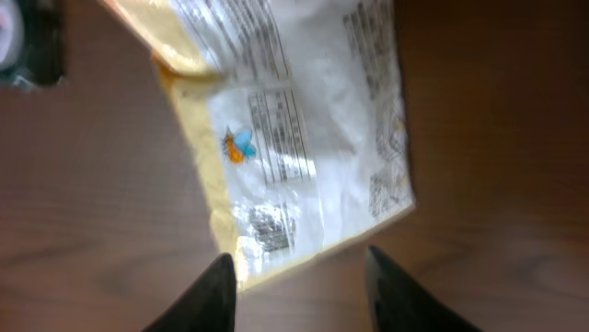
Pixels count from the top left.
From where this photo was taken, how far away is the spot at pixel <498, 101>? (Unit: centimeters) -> About 18.3 centimeters
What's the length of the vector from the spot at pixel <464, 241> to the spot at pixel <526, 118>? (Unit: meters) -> About 0.099 meters
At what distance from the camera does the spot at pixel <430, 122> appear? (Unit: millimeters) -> About 187 millimeters
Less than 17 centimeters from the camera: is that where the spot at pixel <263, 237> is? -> Nope
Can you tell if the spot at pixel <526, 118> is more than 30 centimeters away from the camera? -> Nope
